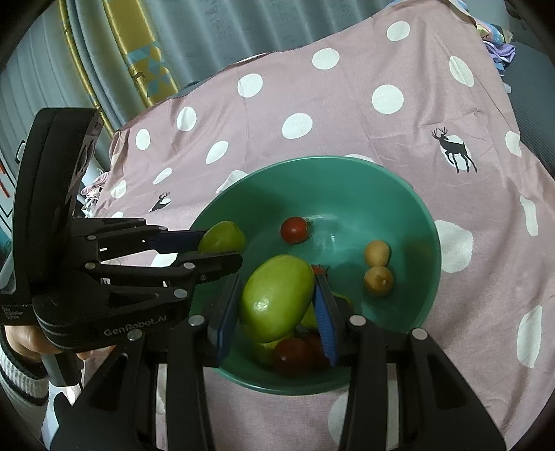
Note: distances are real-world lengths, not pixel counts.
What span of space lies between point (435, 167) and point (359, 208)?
0.182 meters

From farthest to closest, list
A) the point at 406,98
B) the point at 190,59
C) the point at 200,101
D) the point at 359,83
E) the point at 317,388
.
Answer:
the point at 190,59 > the point at 200,101 > the point at 359,83 > the point at 406,98 > the point at 317,388

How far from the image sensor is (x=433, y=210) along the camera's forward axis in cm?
21.5

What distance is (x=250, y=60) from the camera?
17.33 inches

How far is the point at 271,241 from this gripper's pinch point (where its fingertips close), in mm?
122

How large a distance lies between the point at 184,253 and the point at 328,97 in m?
0.421

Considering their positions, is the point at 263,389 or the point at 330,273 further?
the point at 330,273

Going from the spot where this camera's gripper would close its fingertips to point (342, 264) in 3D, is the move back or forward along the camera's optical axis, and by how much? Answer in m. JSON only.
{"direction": "forward", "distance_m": 0.078}

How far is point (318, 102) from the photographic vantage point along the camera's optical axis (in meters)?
0.404

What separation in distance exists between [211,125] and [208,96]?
3.45 inches

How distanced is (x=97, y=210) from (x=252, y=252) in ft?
2.260

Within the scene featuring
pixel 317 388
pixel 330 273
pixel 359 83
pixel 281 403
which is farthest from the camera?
pixel 359 83

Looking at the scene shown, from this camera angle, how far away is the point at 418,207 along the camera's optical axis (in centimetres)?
13.3

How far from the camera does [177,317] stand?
0.089m

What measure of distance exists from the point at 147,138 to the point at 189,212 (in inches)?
17.87

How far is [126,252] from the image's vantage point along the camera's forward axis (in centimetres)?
13.2

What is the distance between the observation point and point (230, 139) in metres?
0.480

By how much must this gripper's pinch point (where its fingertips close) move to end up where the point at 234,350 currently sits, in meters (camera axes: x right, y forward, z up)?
(-0.036, 0.017, -0.062)

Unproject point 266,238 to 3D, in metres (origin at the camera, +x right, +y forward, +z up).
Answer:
(-0.014, 0.251, -0.014)

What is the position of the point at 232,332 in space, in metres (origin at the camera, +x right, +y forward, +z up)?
(-0.021, 0.087, -0.048)

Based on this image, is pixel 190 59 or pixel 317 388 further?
pixel 190 59

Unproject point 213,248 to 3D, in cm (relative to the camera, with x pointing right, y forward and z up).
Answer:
(-5.0, 15.8, -1.7)

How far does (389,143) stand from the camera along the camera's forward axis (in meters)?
0.317

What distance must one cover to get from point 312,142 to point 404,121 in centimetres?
18.9

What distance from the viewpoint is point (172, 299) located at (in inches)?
3.41

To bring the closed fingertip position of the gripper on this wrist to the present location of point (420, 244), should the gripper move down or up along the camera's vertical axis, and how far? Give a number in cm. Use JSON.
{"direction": "up", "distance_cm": 2.4}

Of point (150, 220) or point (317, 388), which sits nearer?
point (317, 388)
